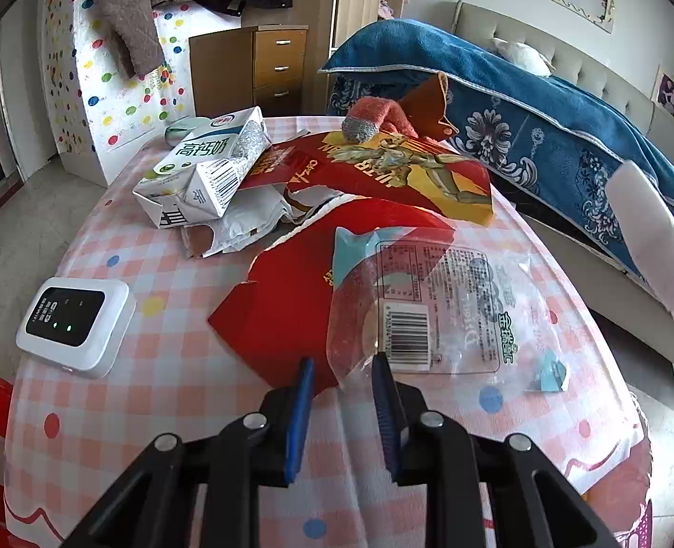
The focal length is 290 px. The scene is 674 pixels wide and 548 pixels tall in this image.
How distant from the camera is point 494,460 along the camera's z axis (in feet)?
0.20

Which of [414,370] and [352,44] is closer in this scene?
[414,370]

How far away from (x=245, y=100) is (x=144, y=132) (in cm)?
50.6

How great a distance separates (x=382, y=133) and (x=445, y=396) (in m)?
0.17

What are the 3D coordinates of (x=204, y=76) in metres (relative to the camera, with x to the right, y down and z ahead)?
(-0.658, -1.000, 1.109)

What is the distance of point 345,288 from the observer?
0.459 ft

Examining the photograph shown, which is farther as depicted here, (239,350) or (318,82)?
(318,82)

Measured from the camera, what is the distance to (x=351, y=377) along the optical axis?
0.13m

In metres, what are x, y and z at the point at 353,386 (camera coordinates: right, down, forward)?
(0.007, 0.050, 0.123)

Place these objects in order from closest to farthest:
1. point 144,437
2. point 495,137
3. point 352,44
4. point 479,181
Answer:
point 144,437 → point 479,181 → point 352,44 → point 495,137

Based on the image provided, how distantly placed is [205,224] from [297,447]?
0.16 m

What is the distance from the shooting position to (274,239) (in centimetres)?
18.4

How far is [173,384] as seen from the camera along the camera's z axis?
114mm

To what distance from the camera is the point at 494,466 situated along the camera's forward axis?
2.30 inches

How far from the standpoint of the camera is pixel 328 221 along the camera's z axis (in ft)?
0.55

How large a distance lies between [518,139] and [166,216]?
1.808 feet

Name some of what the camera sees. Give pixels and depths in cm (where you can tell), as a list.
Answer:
- torn red paper sheet (285, 308): 13.6 cm
- crushed milk carton (205, 165): 15.2 cm
- clear plastic wrapper (438, 317)
- teal scrap (552, 374): 13.1 cm
- checked tablecloth (176, 394): 11.1 cm

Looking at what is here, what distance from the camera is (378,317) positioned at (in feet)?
0.44
